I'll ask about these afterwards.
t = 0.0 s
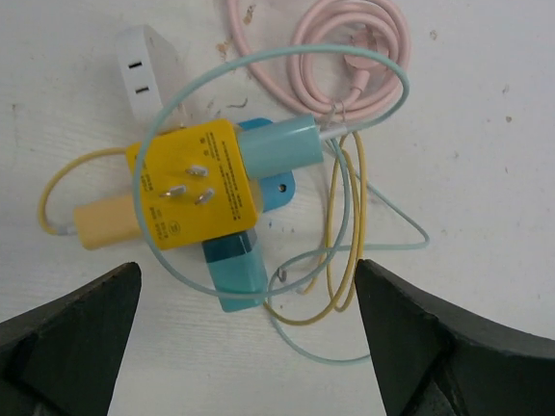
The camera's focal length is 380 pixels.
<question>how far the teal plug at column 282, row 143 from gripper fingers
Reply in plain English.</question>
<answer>The teal plug at column 282, row 143 sits 7.7 centimeters from the gripper's fingertips.</answer>
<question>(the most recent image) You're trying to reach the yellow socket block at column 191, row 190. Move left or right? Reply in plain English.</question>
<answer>The yellow socket block at column 191, row 190 is positioned to the gripper's left.</answer>
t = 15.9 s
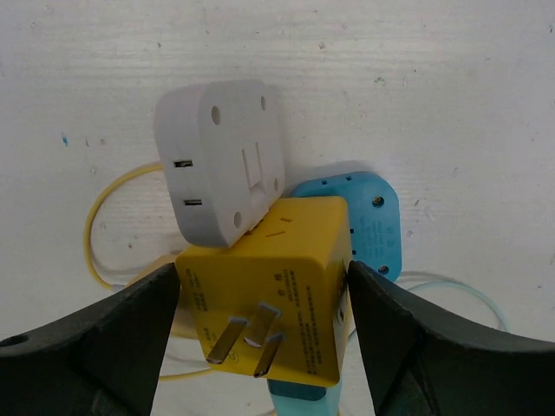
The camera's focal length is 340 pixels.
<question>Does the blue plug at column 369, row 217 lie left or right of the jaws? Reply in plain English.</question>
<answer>To grasp the blue plug at column 369, row 217, the jaws have to slide right.</answer>
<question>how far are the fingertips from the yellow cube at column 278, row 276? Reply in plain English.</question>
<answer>The yellow cube at column 278, row 276 lies roughly 3.3 centimeters from the fingertips.</answer>
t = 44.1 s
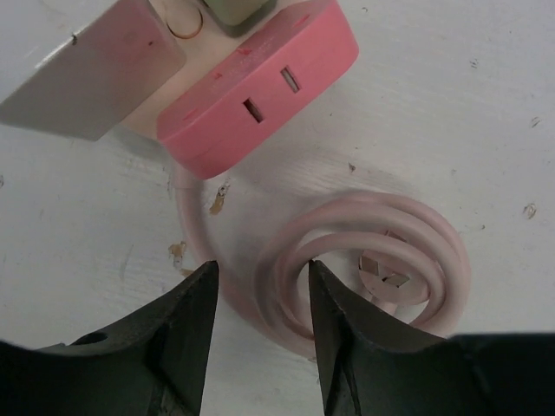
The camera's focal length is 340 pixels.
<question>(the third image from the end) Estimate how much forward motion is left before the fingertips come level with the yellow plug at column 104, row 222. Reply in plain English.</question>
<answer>Along the gripper's pointing direction, the yellow plug at column 104, row 222 lies ahead of the fingertips by 5.3 centimeters.</answer>
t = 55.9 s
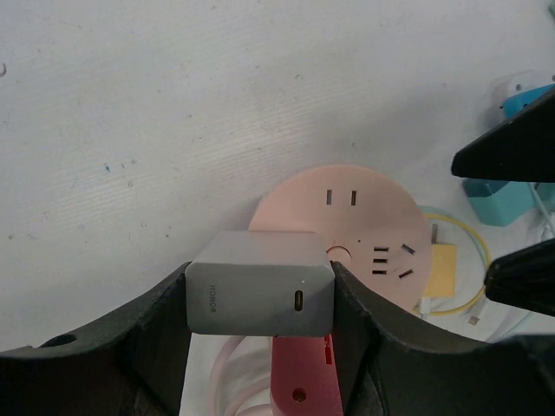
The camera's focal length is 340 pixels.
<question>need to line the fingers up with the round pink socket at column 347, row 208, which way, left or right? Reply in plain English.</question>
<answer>Compared with the jaws, the round pink socket at column 347, row 208 is off to the right.</answer>
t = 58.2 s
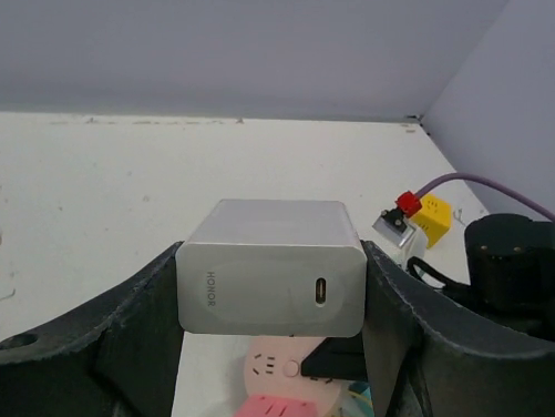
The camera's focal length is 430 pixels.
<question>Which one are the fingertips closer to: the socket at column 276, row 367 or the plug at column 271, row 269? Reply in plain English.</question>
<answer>If you compare the socket at column 276, row 367 and the plug at column 271, row 269, the one nearest the gripper jaws is the plug.</answer>
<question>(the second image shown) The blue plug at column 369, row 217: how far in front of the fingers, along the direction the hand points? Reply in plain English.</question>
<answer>Measured along the approach axis, the fingertips are short of the blue plug at column 369, row 217 by 3.0 centimeters.</answer>
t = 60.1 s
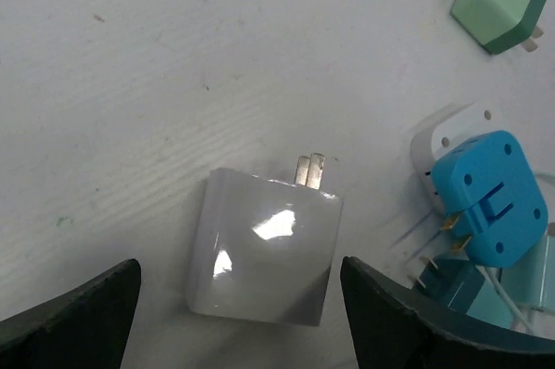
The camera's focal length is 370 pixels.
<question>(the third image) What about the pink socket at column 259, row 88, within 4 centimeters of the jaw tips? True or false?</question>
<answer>false</answer>
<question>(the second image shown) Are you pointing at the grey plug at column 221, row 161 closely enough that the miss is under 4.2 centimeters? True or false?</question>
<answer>false</answer>
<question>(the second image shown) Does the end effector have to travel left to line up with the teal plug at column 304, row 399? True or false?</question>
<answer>false</answer>
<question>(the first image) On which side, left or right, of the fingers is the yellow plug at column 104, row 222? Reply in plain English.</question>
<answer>The side of the gripper that the yellow plug at column 104, row 222 is on is the left.</answer>
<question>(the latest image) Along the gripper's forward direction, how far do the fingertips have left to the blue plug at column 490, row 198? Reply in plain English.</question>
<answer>In the gripper's forward direction, the gap from the tips to the blue plug at column 490, row 198 measures 4.4 centimeters.</answer>
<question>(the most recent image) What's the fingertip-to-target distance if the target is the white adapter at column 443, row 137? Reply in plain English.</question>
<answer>The gap from the gripper tips to the white adapter at column 443, row 137 is around 13.5 centimeters.</answer>
